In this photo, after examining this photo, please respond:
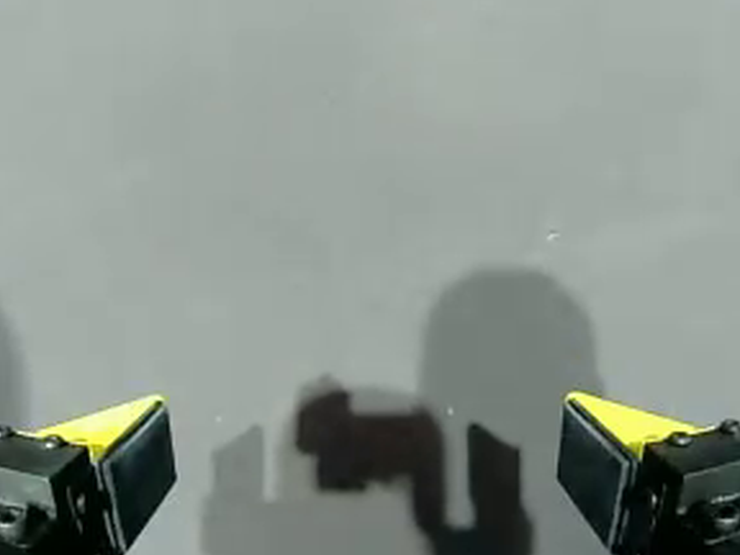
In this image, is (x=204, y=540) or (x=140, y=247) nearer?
(x=204, y=540)

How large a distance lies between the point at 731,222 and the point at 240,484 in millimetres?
260

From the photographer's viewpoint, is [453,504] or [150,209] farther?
[150,209]

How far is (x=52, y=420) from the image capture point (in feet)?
0.76

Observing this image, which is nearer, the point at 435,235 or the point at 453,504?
the point at 453,504

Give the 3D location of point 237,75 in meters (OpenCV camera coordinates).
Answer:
(-0.070, -0.105, 0.268)

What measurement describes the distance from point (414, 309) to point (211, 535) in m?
0.14

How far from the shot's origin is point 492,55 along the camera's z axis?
0.26 m

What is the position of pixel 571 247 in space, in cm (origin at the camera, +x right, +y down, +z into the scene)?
(9.0, -1.2, 23.2)

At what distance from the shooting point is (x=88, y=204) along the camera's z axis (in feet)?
0.85

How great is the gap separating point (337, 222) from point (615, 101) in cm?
15.3

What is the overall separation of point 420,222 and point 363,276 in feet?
0.11

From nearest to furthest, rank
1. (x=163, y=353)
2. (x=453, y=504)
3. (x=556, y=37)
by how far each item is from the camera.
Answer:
(x=453, y=504) < (x=163, y=353) < (x=556, y=37)

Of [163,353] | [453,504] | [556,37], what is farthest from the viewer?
[556,37]

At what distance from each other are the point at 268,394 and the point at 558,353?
125 millimetres

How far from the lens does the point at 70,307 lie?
0.25 metres

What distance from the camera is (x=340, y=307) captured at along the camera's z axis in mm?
236

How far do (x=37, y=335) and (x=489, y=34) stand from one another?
11.21 inches

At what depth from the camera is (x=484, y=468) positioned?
0.21 meters

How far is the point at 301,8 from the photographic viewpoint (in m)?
0.28

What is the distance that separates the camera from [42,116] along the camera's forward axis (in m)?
0.27

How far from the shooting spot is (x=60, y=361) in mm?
239

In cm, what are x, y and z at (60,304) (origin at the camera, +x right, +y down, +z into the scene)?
(-15.7, 1.8, 24.7)
